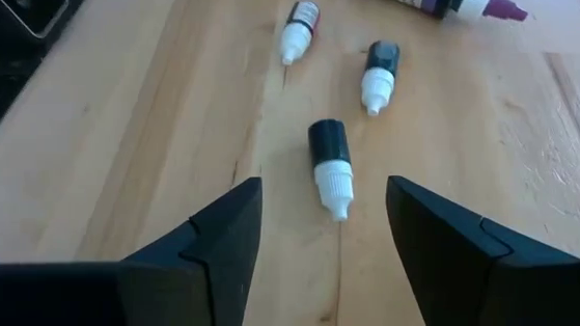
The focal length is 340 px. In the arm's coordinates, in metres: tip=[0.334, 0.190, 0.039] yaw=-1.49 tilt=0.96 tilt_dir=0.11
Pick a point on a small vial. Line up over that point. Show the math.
Small vial: pixel (305, 14)
Spot straight below the gripper: (329, 242)
Offset right in the image: about -0.008 m
Offset up in the image: about 0.135 m
Image right, in the arm's axes = (cos(yaw), sin(yaw)) = (cos(-1.49), sin(-1.49)) = (0.081, -0.997)
Image up, in the arm's axes = (-sin(yaw), cos(yaw)) = (0.997, 0.081)
Move = offset right * image right + offset up * image up = -0.008 * (0.081, -0.997) + 0.135 * (0.997, 0.081) = (0.134, 0.019) m
Goal = tip + move = (0.334, 0.190) + (0.134, 0.019) = (0.468, 0.209) m
Distance to move = sqrt(0.134^2 + 0.019^2) = 0.135 m
Already lined up (within 0.02 m)? 0.135 >= 0.02, so no
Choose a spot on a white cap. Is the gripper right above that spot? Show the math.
White cap: pixel (333, 171)
Spot straight below the gripper: (329, 242)
Offset right in the image: about 0.003 m
Offset up in the image: about 0.028 m
Image right, in the arm's axes = (cos(yaw), sin(yaw)) = (cos(-1.49), sin(-1.49)) = (0.081, -0.997)
Image up, in the arm's axes = (-sin(yaw), cos(yaw)) = (0.997, 0.081)
Move = offset right * image right + offset up * image up = 0.003 * (0.081, -0.997) + 0.028 * (0.997, 0.081) = (0.028, -0.001) m
Goal = tip + move = (0.334, 0.190) + (0.028, -0.001) = (0.362, 0.189) m
Distance to move = sqrt(0.028^2 + (-0.001)^2) = 0.028 m
Lined up (within 0.02 m)? 0.028 >= 0.02, so no
